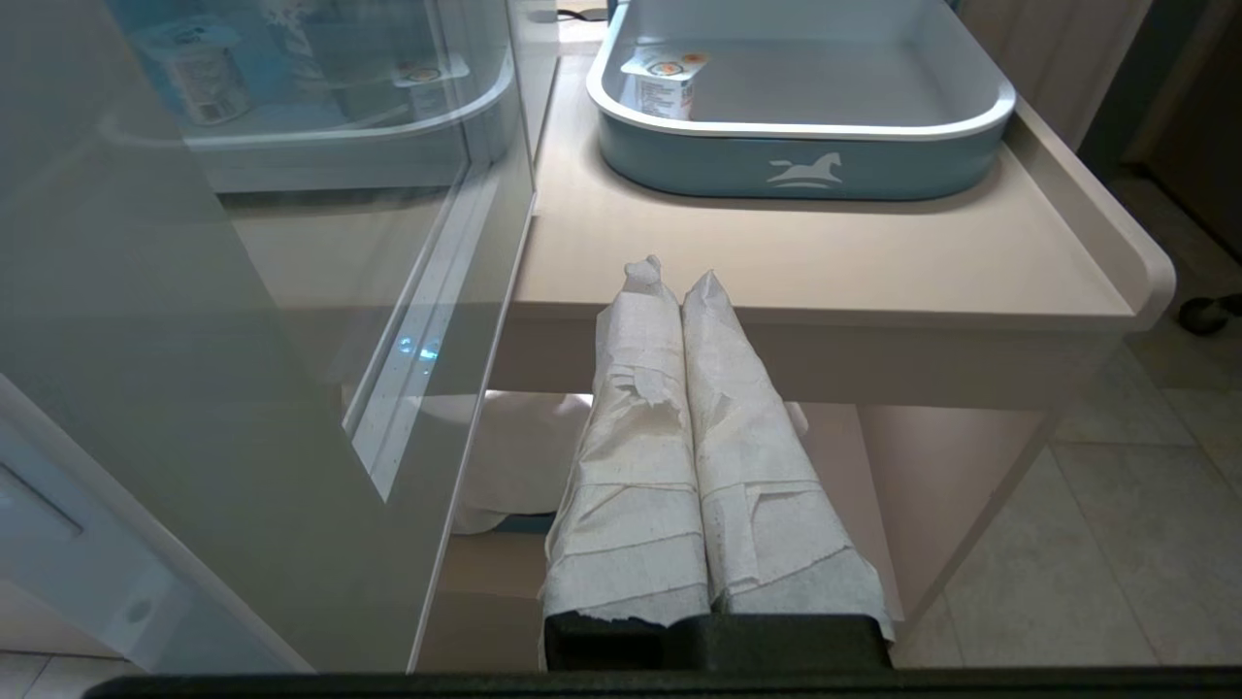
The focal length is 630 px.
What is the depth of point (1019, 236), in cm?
45.9
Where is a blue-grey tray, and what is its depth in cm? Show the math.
Location: (804, 159)
Edges: (590, 100), (1012, 100)
Size in the image = 1012 - 590 = 422 px
Physical size ≈ 33.4 cm
Depth = focal length · physical size / size in the image = 630 · 33.4 / 422 = 49.9 cm
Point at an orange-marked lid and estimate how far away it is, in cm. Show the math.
Location: (662, 83)
Edges: (625, 75), (692, 87)
Size in the image = √((692 - 625)² + (87 - 75)²) = 68 px
Physical size ≈ 5.9 cm
Depth = focal length · physical size / size in the image = 630 · 5.9 / 68 = 54.7 cm
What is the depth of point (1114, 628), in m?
1.135
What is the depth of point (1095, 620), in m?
1.143
